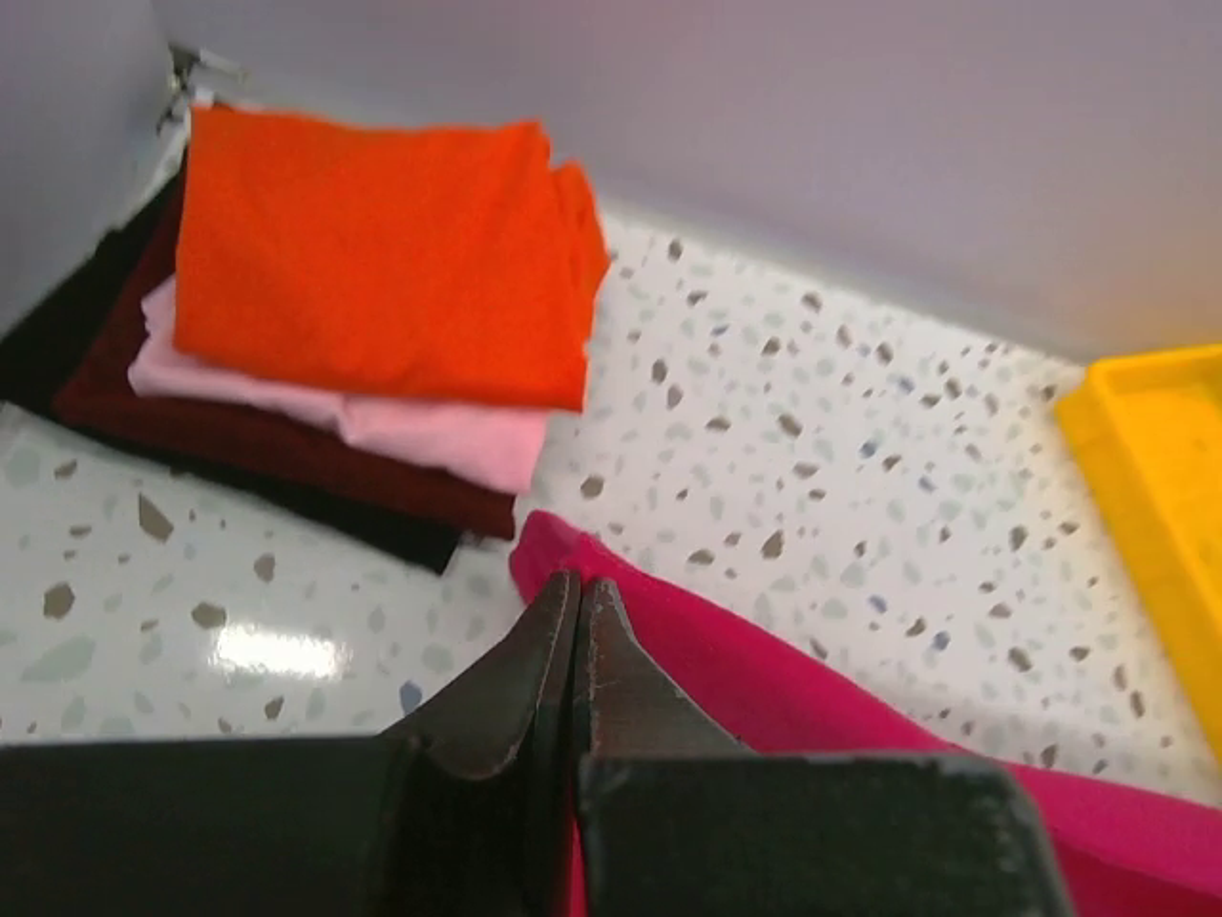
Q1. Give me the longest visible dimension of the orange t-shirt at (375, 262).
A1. Approximately 0.24 m.

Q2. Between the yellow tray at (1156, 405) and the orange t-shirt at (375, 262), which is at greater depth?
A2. The yellow tray is further away.

